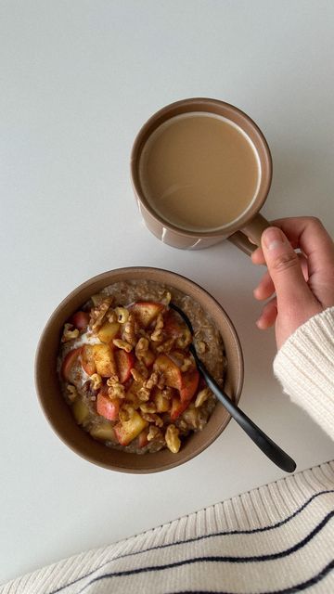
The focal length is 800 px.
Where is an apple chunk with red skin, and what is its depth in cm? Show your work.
Pixel: (185, 393)
Edges: (173, 419), (197, 369)
Apparent size = √((197 - 173)² + (419 - 369)²) = 55 px
Actual size ≈ 3.9 cm
Distance = focal length × actual size / apparent size = 800 × 3.9 / 55 = 56.7 cm
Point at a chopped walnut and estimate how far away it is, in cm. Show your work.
Pixel: (99, 314)
Edges: (92, 330), (109, 296)
Apparent size = √((109 - 92)² + (330 - 296)²) = 38 px
Actual size ≈ 2.7 cm
Distance = focal length × actual size / apparent size = 800 × 2.7 / 38 = 56.8 cm
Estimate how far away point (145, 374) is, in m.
0.559
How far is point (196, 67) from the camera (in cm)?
59.8
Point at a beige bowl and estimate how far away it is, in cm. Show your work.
Pixel: (63, 410)
Edges: (44, 412), (236, 334)
Apparent size = √((236 - 44)² + (412 - 334)²) = 207 px
Actual size ≈ 14.5 cm
Distance = focal length × actual size / apparent size = 800 × 14.5 / 207 = 56.0 cm
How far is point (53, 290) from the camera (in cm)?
59.4
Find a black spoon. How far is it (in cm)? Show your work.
Pixel: (239, 414)
Edges: (169, 304), (286, 471)
Apparent size = √((286 - 169)² + (471 - 304)²) = 204 px
Actual size ≈ 13.9 cm
Distance = focal length × actual size / apparent size = 800 × 13.9 / 204 = 54.5 cm
